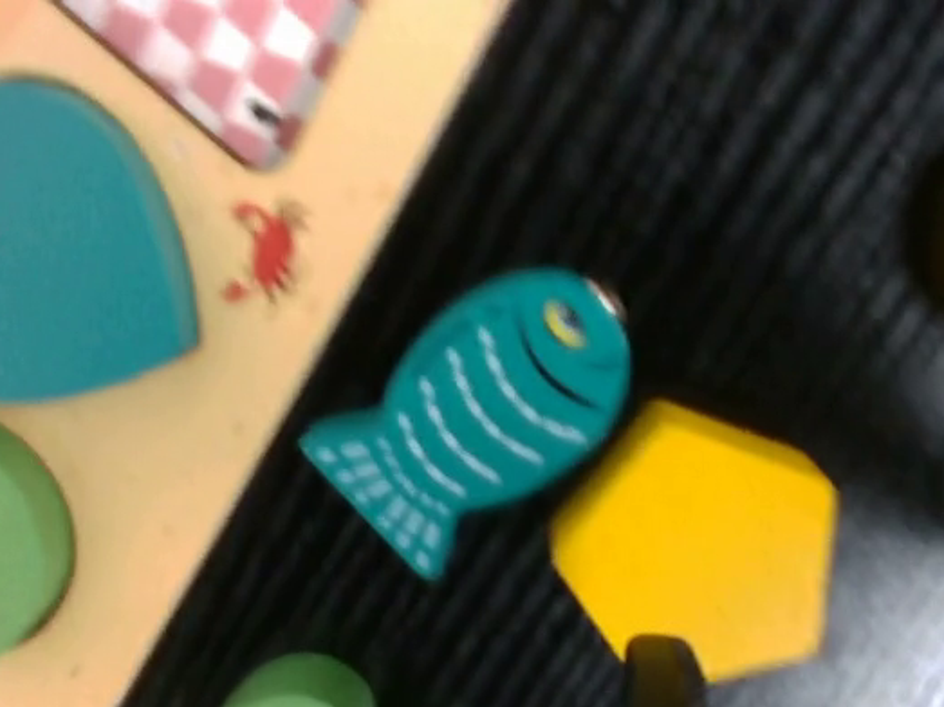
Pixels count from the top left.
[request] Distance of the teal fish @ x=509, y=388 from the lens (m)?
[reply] It's roughly 0.135 metres from the lens.
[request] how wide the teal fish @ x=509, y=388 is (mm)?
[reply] Something like 24 millimetres.
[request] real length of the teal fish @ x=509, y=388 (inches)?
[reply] Around 1.7 inches, longest side.
